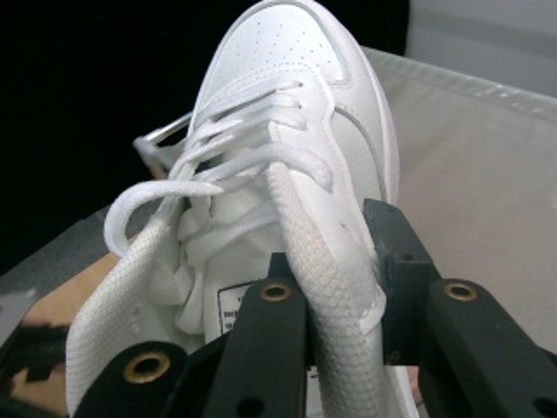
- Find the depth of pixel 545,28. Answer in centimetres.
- 129.2cm.
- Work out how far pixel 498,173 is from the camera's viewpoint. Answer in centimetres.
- 28.3cm.
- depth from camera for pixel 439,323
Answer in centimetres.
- 6.7cm.
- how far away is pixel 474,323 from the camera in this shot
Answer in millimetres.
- 62mm.
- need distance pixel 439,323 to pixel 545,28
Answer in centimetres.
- 169.3cm.
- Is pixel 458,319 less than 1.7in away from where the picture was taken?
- Nope.
